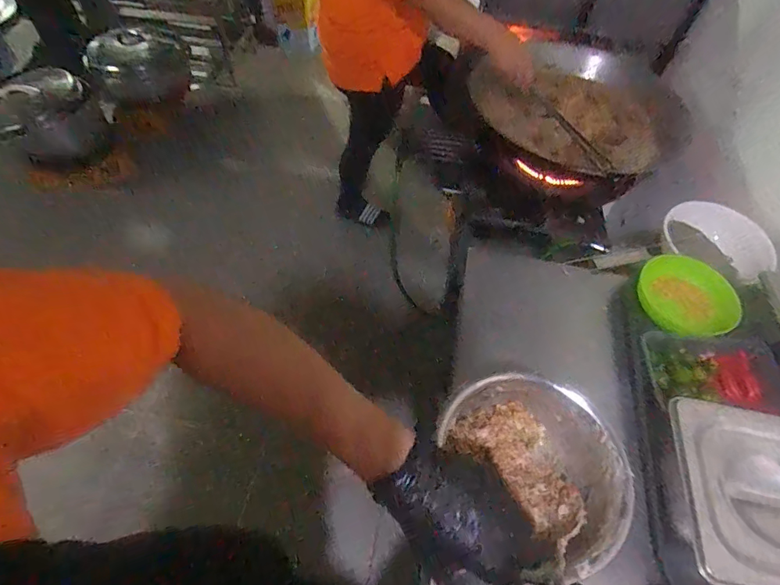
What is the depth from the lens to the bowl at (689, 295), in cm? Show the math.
Edge pixels: (637, 296), (739, 296)
Physical span across the line of sight ≈ 14.7 cm
Span in pixels = 739 - 637 = 102 px
Focal length ≈ 420 px
Depth = focal length * physical span / span in pixels = 420 * 14.7 / 102 = 60.5 cm
